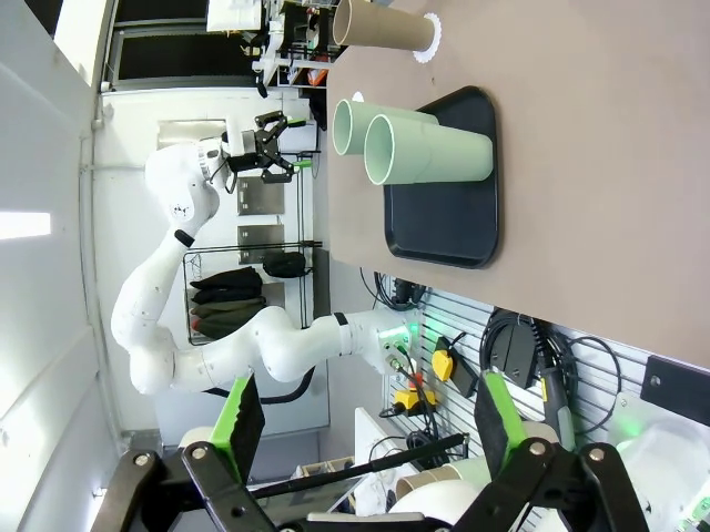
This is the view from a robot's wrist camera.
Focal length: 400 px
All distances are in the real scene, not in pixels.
* **the spot at column 257, row 96 to the spot at column 423, row 296 straight line:** 3.9 meters
* **camera depth of the spot at column 156, row 83:** 3.8 meters
* **depth to the spot at column 216, row 253:** 4.1 meters
* **farther of the spot at column 266, row 472 and the spot at column 382, row 511:** the spot at column 266, row 472
